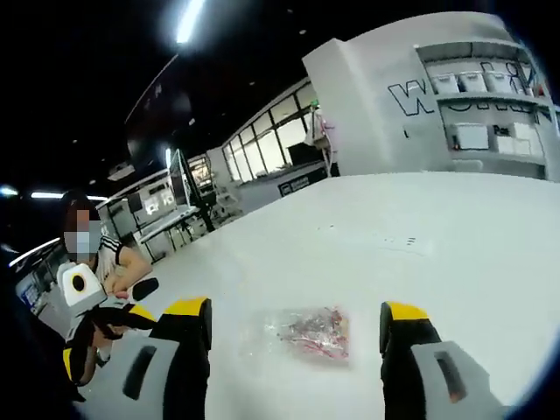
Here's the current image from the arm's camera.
estimated 3D distance, the spot at [406, 199] to the spot at [323, 282] (cm) = 40
estimated 3D distance, the spot at [423, 215] to the spot at [311, 370] (cm) = 40
estimated 3D distance, the spot at [292, 236] to the spot at [217, 171] (cm) = 544
